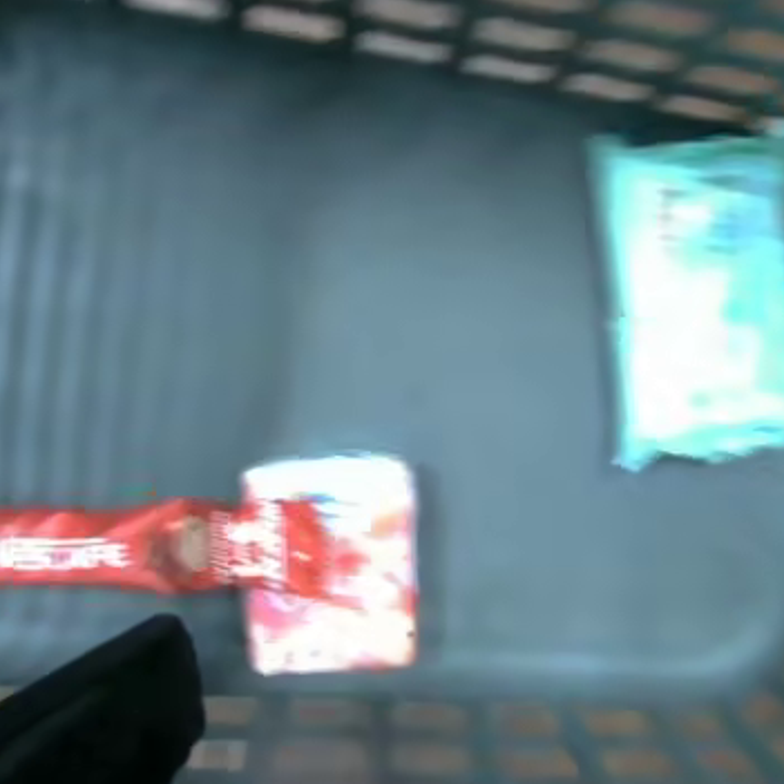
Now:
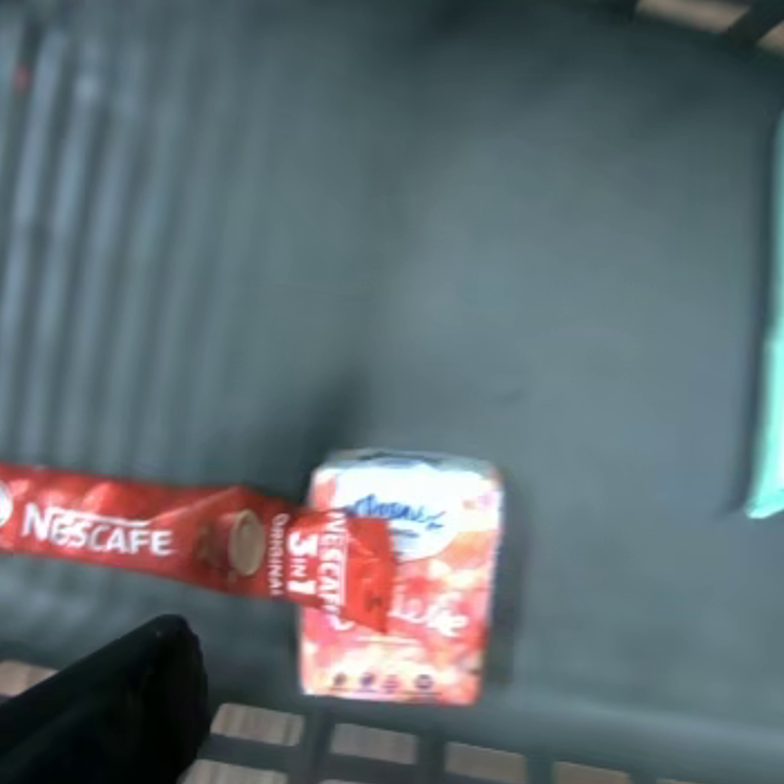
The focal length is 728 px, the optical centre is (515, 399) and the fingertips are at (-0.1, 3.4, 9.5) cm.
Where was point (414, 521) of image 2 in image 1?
[338, 504]
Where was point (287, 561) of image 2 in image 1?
[231, 549]
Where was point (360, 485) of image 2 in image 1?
[286, 477]
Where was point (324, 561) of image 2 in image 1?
[266, 546]
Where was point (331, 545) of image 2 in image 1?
[269, 531]
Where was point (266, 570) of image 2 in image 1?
[214, 562]
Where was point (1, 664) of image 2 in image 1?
out of view
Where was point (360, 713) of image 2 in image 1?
[312, 689]
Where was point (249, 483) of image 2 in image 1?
[189, 495]
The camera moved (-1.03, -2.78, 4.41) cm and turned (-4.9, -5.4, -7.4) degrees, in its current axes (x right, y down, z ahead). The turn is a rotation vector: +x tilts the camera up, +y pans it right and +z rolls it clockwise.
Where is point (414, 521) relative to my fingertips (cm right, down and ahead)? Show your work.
Match in image 1: (338, 504)
Lens distortion: small
Without the rotation = (338, 504) rotated by (4.9, 5.4, 7.4) degrees = (402, 421)
Parallax in y = 421 − 521 = -100 px
Pixels from centre = 421 − 399 = 22 px
Depth = (focal length × move down − pixels from centre × move ahead) / parallax = (728 × (-2.78) − 22 × 4.41) / (-100) = (-2023.84 − 97.02) / (-100) = -2120.86 / (-100) = 21.2 cm
Right of the camera = (x − centre x) × depth / focal length = (414 − 515) × 21.2 / 728 = -2.9 cm
Down from the camera = (y − centre y) × depth / focal length = (521 − 399) × 21.2 / 728 = 3.6 cm
From the fingertips = (right, down, depth) − fingertips = (-2.9, 3.6, 21.2) − (-0.1, 3.4, 9.5) = (-2.8, 0.2, 11.7) cm
Would closing now pinch that exact spot? no
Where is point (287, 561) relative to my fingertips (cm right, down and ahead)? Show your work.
Match in image 1: (231, 549)
Lens distortion: small
Without the rotation = (231, 549) rotated by (4.9, 5.4, 7.4) degrees = (298, 450)
Parallax in y = 450 − 561 = -111 px
Pixels from centre = 450 − 399 = 51 px
Depth = (focal length × move down − pixels from centre × move ahead) / parallax = (728 × (-2.78) − 51 × 4.41) / (-111) = (-2023.84 − 224.91) / (-111) = -2248.75 / (-111) = 20.3 cm
Right of the camera = (x − centre x) × depth / focal length = (287 − 515) × 20.3 / 728 = -6.4 cm
Down from the camera = (y − centre y) × depth / focal length = (561 − 399) × 20.3 / 728 = 4.5 cm
From the fingertips = (right, down, depth) − fingertips = (-6.4, 4.5, 20.3) − (-0.1, 3.4, 9.5) = (-6.3, 1.1, 10.8) cm
Would closing now pinch that exact spot? no
